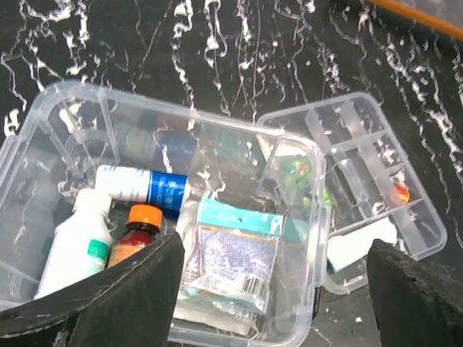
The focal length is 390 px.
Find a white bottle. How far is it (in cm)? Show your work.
Position in the image: (80, 250)
Endpoints: (54, 240), (106, 256)
Span in pixels = sqrt((106 - 54)**2 + (256 - 240)**2) = 54 px
Real span ~ 4.3 cm
Distance from the camera = focal length * real span / span in pixels = 390 * 4.3 / 54 = 31.1 cm
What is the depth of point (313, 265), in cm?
27.5
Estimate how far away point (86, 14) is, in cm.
44.8
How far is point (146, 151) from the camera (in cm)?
35.7
